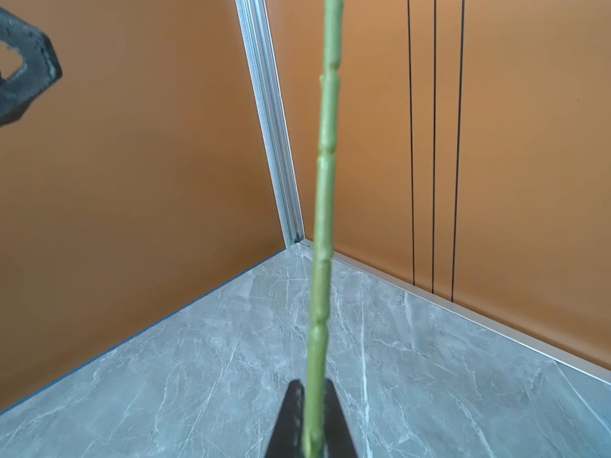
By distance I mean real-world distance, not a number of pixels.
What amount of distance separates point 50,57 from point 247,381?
16.19 inches

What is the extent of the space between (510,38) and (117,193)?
62.1cm

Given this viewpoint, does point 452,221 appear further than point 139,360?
No

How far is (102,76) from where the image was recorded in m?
0.500

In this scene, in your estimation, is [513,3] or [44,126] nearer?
[513,3]

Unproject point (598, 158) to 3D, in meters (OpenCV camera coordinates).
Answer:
(0.309, -0.070, 0.316)

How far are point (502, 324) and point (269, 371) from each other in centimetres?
34.1

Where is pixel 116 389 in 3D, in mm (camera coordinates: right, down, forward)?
(-275, 219, 465)

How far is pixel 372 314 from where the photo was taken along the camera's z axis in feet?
1.655

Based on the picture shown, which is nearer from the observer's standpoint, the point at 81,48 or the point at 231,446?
the point at 231,446

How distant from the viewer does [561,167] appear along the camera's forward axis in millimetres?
343

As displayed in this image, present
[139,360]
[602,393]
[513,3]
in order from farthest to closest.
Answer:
[139,360] → [602,393] → [513,3]

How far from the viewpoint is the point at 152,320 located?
0.648 meters

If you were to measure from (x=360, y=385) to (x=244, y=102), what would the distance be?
551 mm

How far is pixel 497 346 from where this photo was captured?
0.413 meters

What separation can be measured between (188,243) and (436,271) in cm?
49.1

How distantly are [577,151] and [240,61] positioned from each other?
0.584m

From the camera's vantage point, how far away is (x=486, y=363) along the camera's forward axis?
395 millimetres

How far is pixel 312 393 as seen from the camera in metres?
0.076

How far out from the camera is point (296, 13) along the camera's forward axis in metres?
0.549

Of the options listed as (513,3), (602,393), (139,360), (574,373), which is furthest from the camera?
(139,360)

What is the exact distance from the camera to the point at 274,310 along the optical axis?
0.556 meters

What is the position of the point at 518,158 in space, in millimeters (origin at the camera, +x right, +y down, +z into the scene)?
(263, -82, 372)
